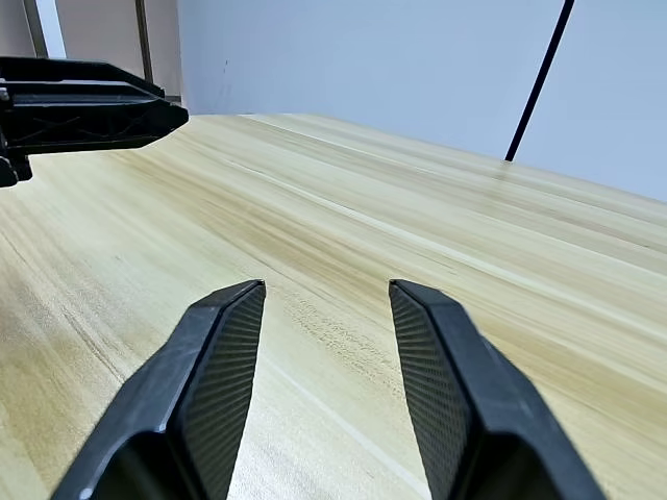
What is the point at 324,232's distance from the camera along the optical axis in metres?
0.303

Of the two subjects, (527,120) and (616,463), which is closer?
(616,463)

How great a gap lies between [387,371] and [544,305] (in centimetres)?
15.3

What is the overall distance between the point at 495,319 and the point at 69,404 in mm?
243

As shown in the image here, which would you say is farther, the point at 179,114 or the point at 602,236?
the point at 602,236

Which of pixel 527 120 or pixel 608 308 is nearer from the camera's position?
pixel 608 308

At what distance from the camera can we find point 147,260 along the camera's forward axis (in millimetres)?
229

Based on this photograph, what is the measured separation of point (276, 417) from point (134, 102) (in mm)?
157

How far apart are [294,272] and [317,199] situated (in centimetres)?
15.8

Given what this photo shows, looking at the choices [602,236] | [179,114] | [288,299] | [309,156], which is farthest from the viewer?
[309,156]

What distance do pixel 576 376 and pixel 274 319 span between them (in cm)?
18.1

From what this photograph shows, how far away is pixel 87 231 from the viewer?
0.825 ft

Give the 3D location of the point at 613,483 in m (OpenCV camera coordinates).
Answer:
(0.118, 0.092, 0.130)

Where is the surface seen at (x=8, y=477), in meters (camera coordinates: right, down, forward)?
(-0.110, 0.072, 0.103)

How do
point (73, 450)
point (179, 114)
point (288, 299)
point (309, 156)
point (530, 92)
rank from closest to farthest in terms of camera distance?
point (73, 450), point (179, 114), point (288, 299), point (309, 156), point (530, 92)

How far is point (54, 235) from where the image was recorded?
0.241 meters

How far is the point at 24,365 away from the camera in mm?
148

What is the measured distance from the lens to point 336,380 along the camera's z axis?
16.0 centimetres

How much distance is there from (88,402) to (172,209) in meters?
0.205

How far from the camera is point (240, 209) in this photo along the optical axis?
321 mm

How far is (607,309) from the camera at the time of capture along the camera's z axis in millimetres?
249

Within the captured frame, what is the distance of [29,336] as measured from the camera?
0.162 m

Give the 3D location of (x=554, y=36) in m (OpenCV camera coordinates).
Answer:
(0.510, -0.527, 0.717)
